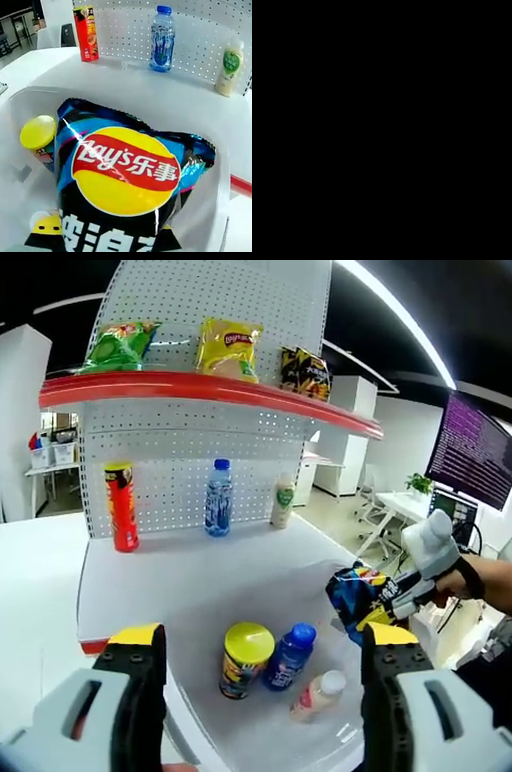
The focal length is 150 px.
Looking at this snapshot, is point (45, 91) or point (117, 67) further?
point (117, 67)

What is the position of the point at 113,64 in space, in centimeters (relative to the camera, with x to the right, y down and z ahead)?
(-3.6, -20.9, 47.2)

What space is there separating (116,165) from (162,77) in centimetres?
39.9

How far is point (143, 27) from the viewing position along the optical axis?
43.6 cm

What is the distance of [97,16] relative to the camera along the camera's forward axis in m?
0.454

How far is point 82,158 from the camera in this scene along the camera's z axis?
6.6 centimetres

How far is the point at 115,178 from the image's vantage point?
0.193 ft

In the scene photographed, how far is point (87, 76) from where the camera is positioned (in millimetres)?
414

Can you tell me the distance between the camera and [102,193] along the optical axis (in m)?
0.055

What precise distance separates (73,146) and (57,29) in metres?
1.841

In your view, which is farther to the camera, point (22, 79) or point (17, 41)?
point (17, 41)

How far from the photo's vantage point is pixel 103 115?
0.091 metres

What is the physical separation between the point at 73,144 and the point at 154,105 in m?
0.267

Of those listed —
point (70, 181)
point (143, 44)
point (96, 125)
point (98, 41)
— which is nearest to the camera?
point (70, 181)

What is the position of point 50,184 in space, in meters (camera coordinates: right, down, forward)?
(-0.205, 0.159, 0.344)

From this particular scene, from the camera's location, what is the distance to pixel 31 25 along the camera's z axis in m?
4.268

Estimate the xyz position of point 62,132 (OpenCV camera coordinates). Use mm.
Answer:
(-36, 3, 79)

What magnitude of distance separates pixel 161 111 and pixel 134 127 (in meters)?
0.232

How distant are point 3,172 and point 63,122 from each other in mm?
309

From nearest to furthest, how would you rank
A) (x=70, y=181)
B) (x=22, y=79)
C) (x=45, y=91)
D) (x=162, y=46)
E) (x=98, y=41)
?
(x=70, y=181) → (x=45, y=91) → (x=162, y=46) → (x=98, y=41) → (x=22, y=79)

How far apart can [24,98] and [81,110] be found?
0.261 metres

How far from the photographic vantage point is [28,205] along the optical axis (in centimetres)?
29.2

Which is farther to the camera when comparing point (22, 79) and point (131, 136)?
point (22, 79)
